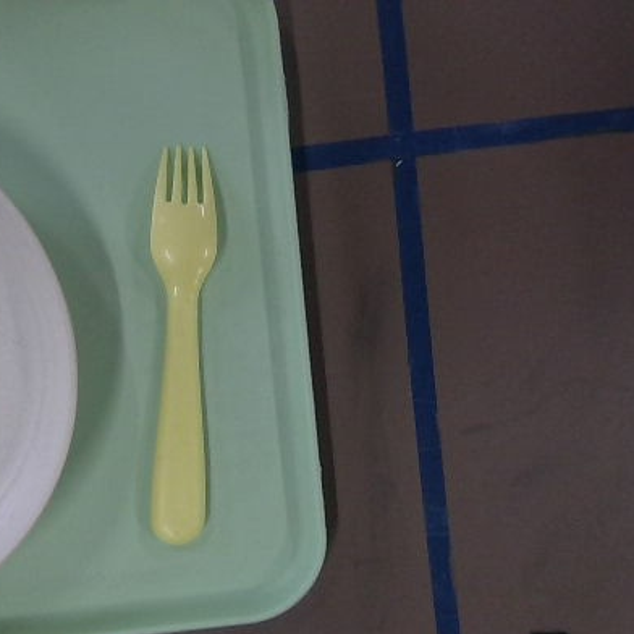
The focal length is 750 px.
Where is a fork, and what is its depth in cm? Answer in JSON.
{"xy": [183, 348], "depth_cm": 30.1}
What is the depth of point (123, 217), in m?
0.297
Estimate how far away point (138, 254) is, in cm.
29.9
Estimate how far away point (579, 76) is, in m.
0.301
